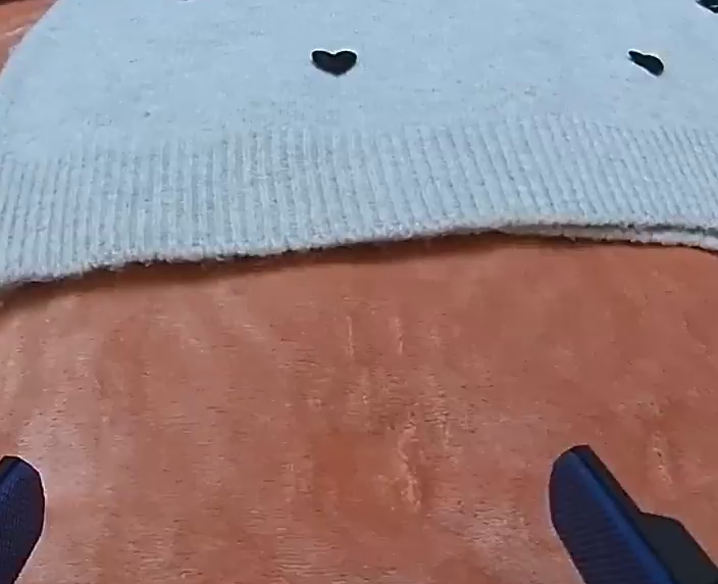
Next: the point at 680,152 or the point at 653,482, which is closer to the camera?
point at 653,482
How far off is the point at 493,429 from whoever took this picture? In inches, please. No need to be exact. Leave out the unit.
7
Camera-to-point at 264,169 range? In inches, please. No need to be exact. Leave out the unit.
9
Give the depth of the point at 443,488 relative to the camera. In inches, please. No need to be exact. Leave out the unit.
6
At what distance from the camera does the point at 65,479 appear? In inches, please. No need to be exact. Leave out the unit.
6
So how far away from us is the point at 254,371 in this picture? In inches, please. No need to be exact. Leave out the unit.
7
